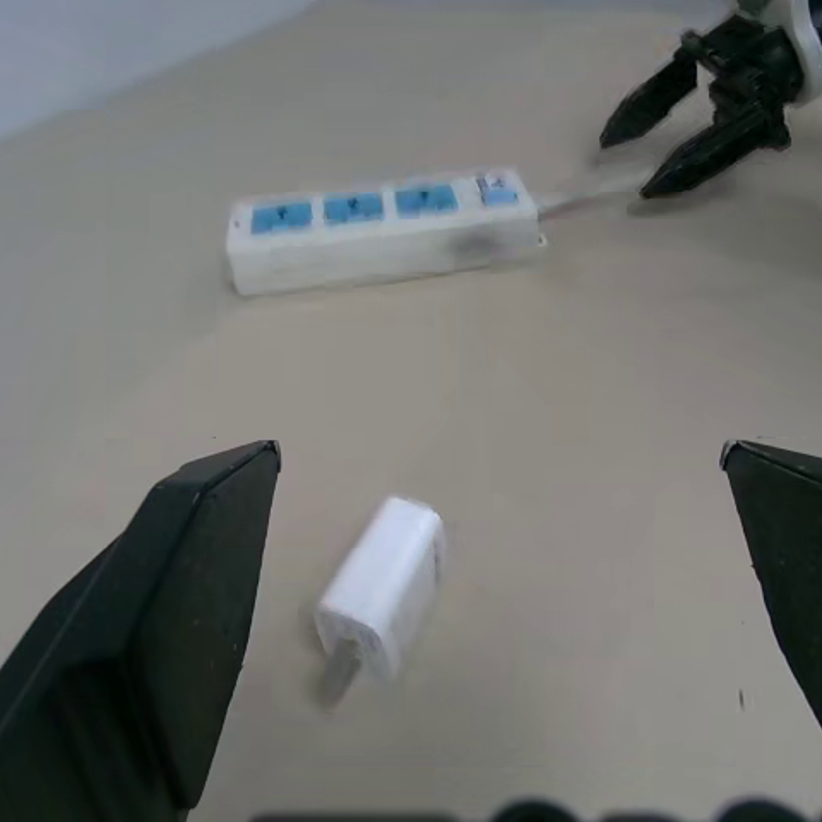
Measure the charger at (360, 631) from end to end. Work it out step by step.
Real size ≈ 6.8 cm
Endpoints: (326, 701), (424, 505)
Size in pixels = √((424 − 326)² + (701 − 505)²) = 219 px
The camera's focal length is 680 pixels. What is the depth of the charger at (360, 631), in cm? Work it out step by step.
Distance = focal length × real size ÷ size in pixels = 680 × 6.8 ÷ 219 = 21.1 cm
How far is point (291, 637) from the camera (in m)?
0.225
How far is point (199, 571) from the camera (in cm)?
7.1
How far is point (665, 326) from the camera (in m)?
0.332
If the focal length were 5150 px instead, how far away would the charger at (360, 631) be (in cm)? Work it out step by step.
Distance = focal length × real size ÷ size in pixels = 5150 × 6.8 ÷ 219 = 159.9 cm
